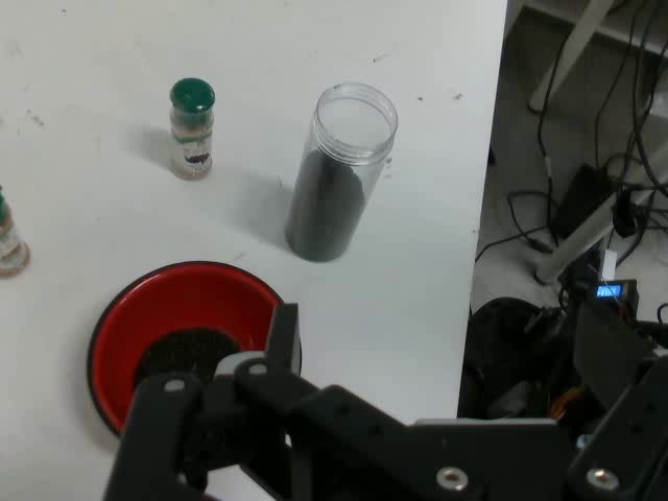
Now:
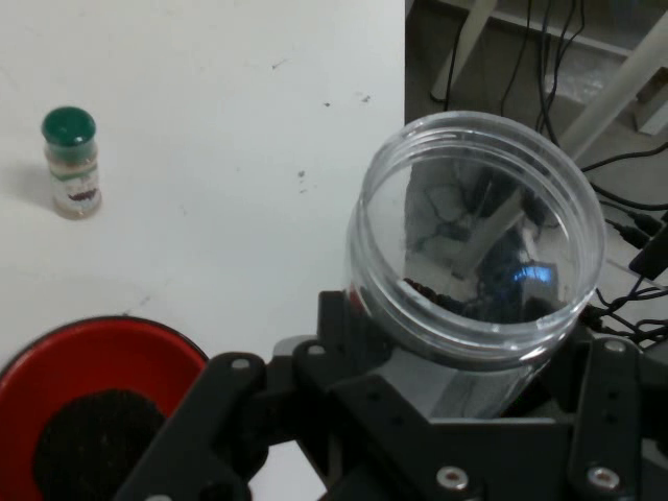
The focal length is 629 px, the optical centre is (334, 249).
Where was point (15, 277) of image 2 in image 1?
[133, 222]
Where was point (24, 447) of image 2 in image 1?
[128, 363]
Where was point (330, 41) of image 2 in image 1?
[430, 40]
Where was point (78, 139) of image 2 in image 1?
[200, 107]
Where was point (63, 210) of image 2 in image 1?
[179, 170]
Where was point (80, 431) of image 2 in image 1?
[175, 358]
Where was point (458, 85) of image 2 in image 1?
[557, 96]
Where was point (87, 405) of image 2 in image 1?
[182, 337]
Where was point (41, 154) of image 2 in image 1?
[166, 118]
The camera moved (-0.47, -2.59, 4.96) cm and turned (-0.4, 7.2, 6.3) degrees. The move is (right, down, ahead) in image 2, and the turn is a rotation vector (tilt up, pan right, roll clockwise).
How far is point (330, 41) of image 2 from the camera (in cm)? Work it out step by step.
Match in image 1: (430, 40)
Lens distortion: small
With the camera's turn undone = (430, 40) rotated by (0.4, -7.2, -6.3) degrees = (327, 32)
Disparity in y = 32 - 41 = -9 px, too small to triangulate
Estimated depth ≈ 71.5 cm
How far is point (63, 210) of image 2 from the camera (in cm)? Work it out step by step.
Match in image 1: (179, 170)
Lens distortion: small
With the camera's turn undone = (179, 170) rotated by (0.4, -7.2, -6.3) degrees = (84, 185)
Disparity in y = 185 - 210 = -25 px
Pixels from centre = 185 - 249 = -64 px
Depth = (focal length × move down - pixels from centre × move ahead) / disparity = (629 × (-2.59) - (-64) × 4.96) / (-25) = (-1629.11 - (-317.44)) / (-25) = -1311.67 / (-25) = 52.5 cm
